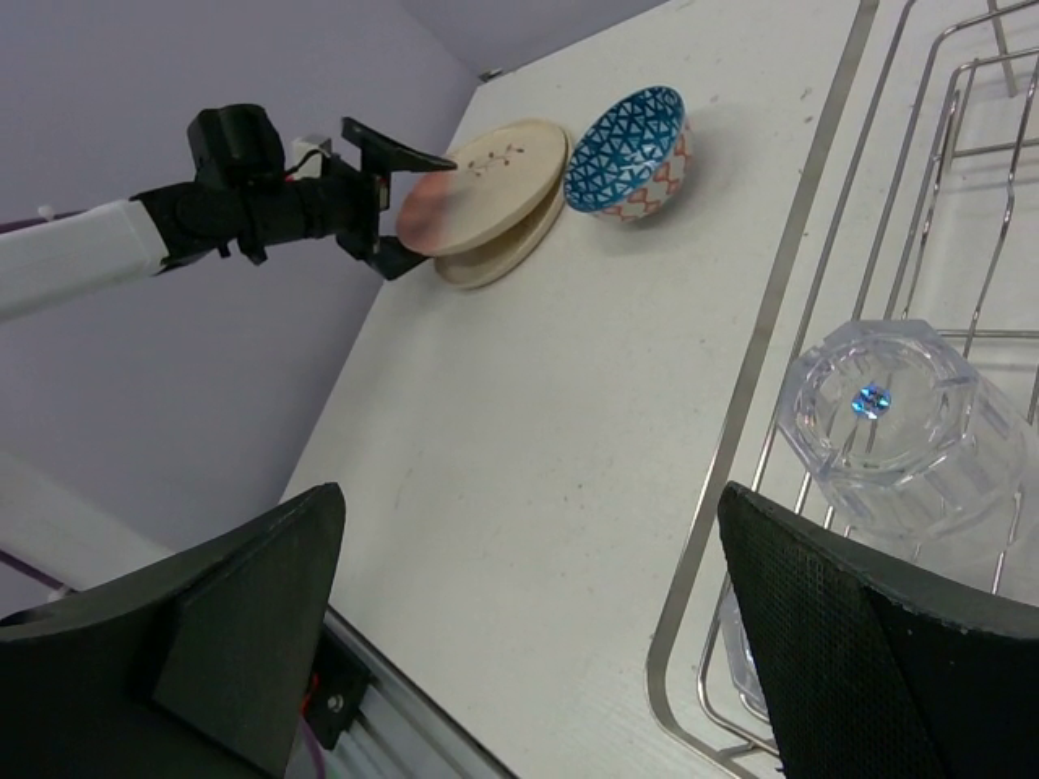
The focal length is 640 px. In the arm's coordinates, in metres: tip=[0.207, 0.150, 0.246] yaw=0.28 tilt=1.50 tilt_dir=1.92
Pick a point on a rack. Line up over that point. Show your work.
Rack: pixel (935, 255)
Where the gripper would land: (879, 648)
Error right in the picture ≈ 0.087 m
Error up in the picture ≈ 0.187 m
Picture right, in the arm's axes = (cos(yaw), sin(yaw)) = (cos(0.28), sin(0.28)) = (0.961, 0.276)
Picture up, in the arm's axes = (-sin(yaw), cos(yaw)) = (-0.276, 0.961)
Move = error right · picture right + error up · picture up = 0.087 · (0.961, 0.276) + 0.187 · (-0.276, 0.961) = (0.032, 0.204) m
Target = tip + move = (0.207, 0.150) + (0.032, 0.204) = (0.239, 0.354) m
Length of the move = √(0.032² + 0.204²) = 0.206 m
Lined up to begin with (within 0.02 m)? 0.206 ≥ 0.02, so no
